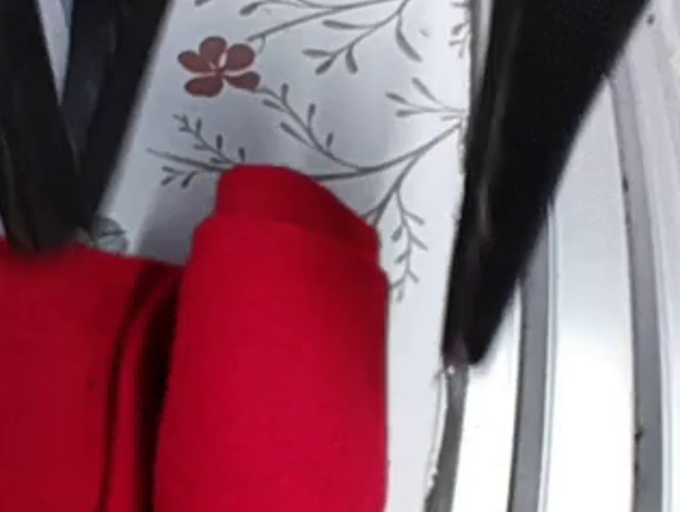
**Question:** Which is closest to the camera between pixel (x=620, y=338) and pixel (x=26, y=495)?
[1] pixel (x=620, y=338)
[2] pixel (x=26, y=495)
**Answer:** 2

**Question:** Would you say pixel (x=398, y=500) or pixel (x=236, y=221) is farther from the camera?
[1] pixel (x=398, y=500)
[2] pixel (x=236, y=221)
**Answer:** 1

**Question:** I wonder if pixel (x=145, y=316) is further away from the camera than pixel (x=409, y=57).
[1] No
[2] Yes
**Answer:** 1

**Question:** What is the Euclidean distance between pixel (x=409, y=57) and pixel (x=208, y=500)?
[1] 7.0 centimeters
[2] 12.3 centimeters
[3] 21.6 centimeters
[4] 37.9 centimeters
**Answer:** 2

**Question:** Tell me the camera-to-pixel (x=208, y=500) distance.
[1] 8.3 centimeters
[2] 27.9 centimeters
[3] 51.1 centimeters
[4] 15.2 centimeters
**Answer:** 1

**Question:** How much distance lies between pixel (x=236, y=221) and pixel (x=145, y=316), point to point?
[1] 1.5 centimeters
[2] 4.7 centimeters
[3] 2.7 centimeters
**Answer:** 3

